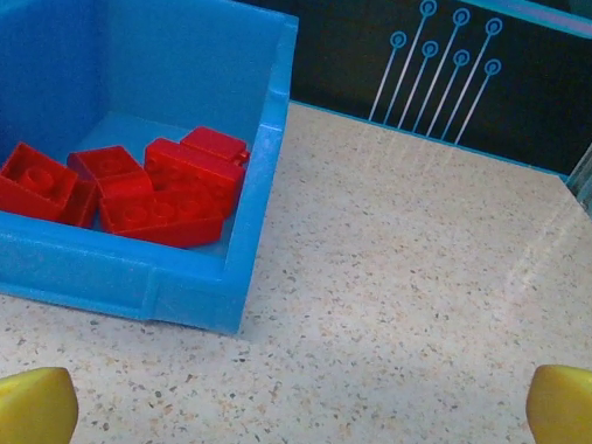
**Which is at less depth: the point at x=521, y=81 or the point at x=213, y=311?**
The point at x=213, y=311 is nearer.

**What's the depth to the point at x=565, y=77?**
50.6 cm.

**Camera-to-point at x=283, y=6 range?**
Estimated at 48.9 cm.

